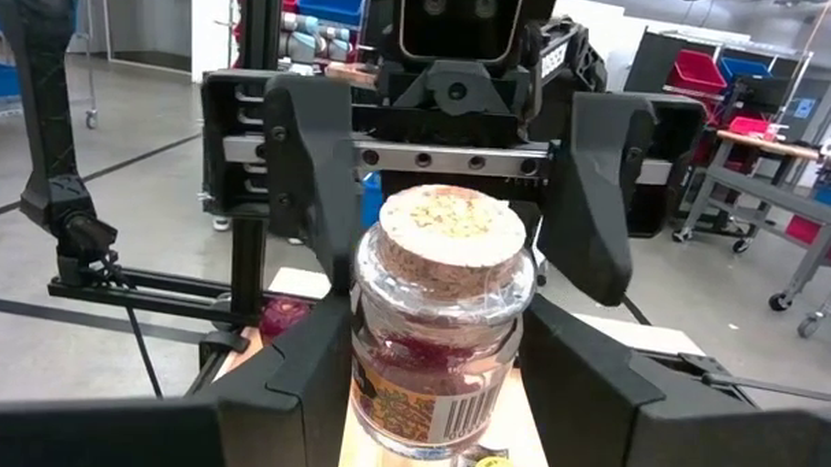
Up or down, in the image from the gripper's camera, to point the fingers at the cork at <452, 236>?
Up, as the camera sees it.
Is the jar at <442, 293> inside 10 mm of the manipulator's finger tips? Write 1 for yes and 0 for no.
0
